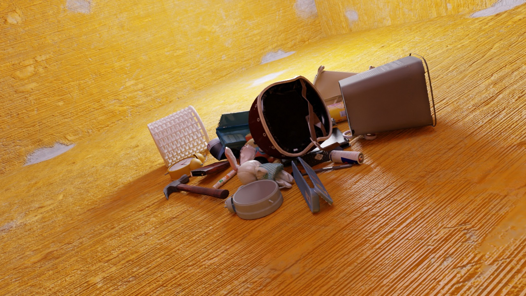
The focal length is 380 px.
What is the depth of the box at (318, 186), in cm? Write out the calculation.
Opposite edges: (292, 160), (319, 209)
Physical span across the line of sight ≈ 13.6 cm
Span in the image = sqrt((319 - 292)^2 + (209 - 160)^2) = 56 px
Distance = focal length * physical span / span in the image = 380 * 13.6 / 56 = 92.3 cm
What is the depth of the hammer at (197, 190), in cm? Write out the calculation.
Opposite edges: (163, 191), (228, 190)
Physical span across the line of sight ≈ 19.6 cm
Span in the image = sqrt((228 - 163)^2 + (191 - 190)^2) = 65 px
Distance = focal length * physical span / span in the image = 380 * 19.6 / 65 = 114.6 cm
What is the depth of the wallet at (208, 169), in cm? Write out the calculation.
Opposite edges: (191, 175), (229, 163)
Physical span across the line of sight ≈ 13.1 cm
Span in the image = sqrt((229 - 191)^2 + (175 - 163)^2) = 40 px
Distance = focal length * physical span / span in the image = 380 * 13.1 / 40 = 124.5 cm
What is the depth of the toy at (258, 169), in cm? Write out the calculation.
Opposite edges: (224, 148), (291, 186)
Physical span across the line of sight ≈ 21.2 cm
Span in the image = sqrt((291 - 224)^2 + (186 - 148)^2) = 77 px
Distance = focal length * physical span / span in the image = 380 * 21.2 / 77 = 104.6 cm
